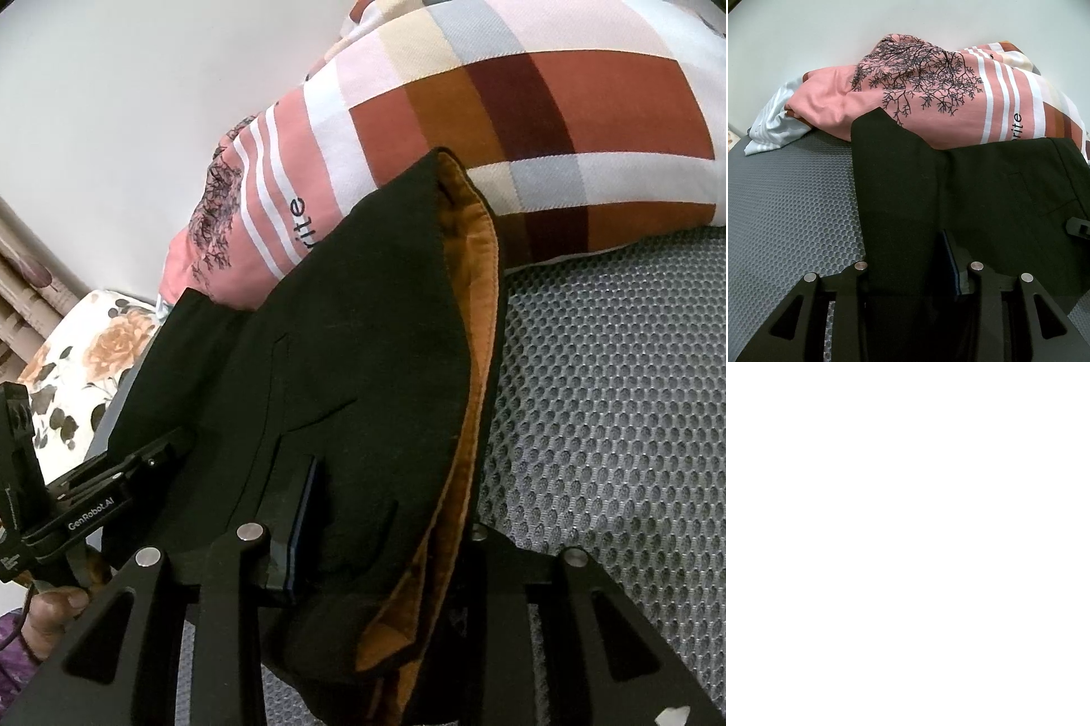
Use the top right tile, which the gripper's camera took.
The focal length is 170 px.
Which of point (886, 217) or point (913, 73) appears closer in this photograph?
point (886, 217)

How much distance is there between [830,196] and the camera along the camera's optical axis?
0.596ft

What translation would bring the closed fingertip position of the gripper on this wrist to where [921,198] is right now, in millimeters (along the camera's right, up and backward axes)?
(4, 27, 0)

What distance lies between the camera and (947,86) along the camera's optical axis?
16.8cm

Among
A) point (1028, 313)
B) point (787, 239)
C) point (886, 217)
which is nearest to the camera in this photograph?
point (1028, 313)

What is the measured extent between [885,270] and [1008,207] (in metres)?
0.121

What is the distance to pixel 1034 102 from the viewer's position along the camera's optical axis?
0.161 m

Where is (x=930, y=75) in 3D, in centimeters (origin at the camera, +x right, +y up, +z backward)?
(2.4, 12.6, -17.5)

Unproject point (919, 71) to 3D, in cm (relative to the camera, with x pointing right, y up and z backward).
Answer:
(1.1, 13.0, -17.3)

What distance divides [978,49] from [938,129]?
21.2cm

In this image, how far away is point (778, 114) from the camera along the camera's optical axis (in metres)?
0.194

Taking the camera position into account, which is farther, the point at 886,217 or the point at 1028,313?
the point at 886,217

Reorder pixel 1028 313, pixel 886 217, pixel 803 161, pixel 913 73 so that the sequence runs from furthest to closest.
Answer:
pixel 803 161 → pixel 913 73 → pixel 886 217 → pixel 1028 313

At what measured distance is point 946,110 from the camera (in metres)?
0.168

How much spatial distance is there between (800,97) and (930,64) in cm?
17.9

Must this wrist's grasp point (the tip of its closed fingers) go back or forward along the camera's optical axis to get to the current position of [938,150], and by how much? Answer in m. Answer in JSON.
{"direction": "forward", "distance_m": 0.057}

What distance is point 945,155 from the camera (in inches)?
7.02

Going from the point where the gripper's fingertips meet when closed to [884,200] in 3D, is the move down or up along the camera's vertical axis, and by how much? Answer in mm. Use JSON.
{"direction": "up", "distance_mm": 26}

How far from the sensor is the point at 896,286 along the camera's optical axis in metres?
0.082

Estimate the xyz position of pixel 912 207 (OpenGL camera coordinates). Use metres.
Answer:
(0.002, -0.019, -0.121)

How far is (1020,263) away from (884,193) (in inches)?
4.95

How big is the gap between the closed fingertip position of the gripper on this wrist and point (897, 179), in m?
0.043

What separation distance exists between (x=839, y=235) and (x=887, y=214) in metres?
0.075

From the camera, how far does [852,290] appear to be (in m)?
0.060

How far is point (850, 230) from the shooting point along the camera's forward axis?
0.514ft

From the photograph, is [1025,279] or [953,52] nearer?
[1025,279]

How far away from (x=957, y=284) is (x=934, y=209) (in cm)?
6.9
